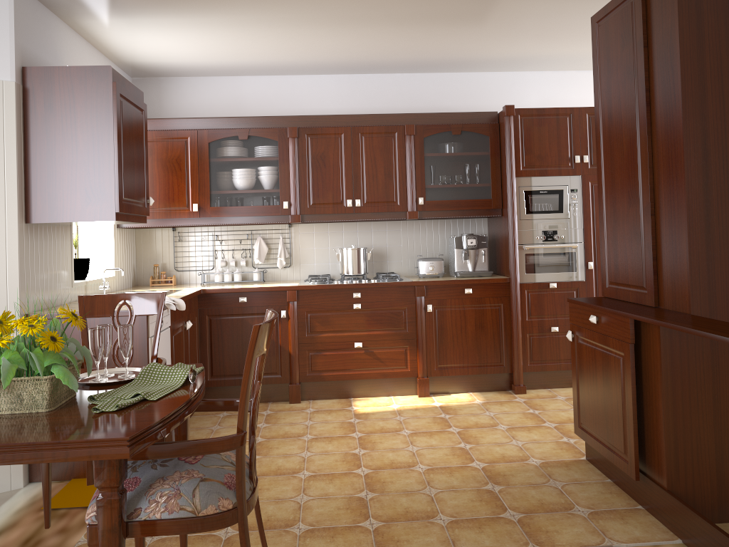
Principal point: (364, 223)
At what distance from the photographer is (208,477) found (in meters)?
1.50

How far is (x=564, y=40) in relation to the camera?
4334 mm

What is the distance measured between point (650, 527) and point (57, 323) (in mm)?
2211

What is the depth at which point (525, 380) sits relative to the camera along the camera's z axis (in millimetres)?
4513

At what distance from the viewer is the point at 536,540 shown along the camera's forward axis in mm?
2313

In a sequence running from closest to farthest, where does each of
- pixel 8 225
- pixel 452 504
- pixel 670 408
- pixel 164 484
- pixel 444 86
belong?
pixel 164 484 → pixel 670 408 → pixel 452 504 → pixel 8 225 → pixel 444 86

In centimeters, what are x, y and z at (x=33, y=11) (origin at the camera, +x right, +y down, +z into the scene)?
(-173, -110, 328)

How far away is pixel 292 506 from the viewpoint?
268cm

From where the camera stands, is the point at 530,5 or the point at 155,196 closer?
the point at 530,5

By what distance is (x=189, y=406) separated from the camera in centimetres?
154

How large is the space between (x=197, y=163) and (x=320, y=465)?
234 centimetres

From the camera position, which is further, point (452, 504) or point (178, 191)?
point (178, 191)

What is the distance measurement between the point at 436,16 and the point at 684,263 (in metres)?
2.09

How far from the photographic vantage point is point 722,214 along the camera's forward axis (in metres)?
2.43

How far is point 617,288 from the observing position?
9.77 ft

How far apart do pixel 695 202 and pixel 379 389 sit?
8.71ft

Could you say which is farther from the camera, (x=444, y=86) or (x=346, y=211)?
(x=444, y=86)

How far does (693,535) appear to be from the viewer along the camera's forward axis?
7.22 feet

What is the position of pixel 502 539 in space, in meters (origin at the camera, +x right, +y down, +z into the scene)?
(0.51, 1.17, 2.33)

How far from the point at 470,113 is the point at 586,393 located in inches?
92.8

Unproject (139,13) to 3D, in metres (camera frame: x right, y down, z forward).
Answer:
(-1.28, -1.19, 3.58)

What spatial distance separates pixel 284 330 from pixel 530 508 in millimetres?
2240

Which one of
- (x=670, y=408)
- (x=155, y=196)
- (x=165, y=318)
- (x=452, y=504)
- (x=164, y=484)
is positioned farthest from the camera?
(x=155, y=196)
